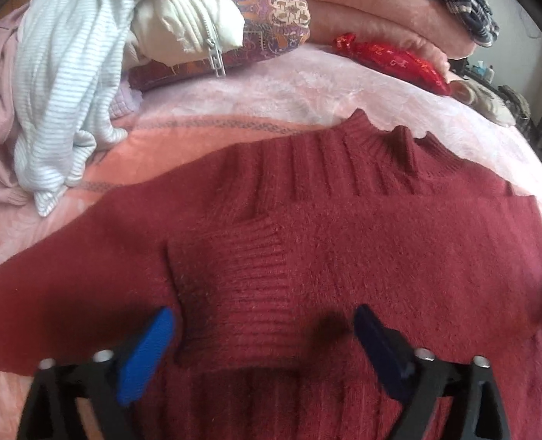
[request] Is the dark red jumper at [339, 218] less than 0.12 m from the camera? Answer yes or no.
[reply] no
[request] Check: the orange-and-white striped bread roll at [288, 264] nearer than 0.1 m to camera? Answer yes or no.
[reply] No orange-and-white striped bread roll in view, so I can't say.
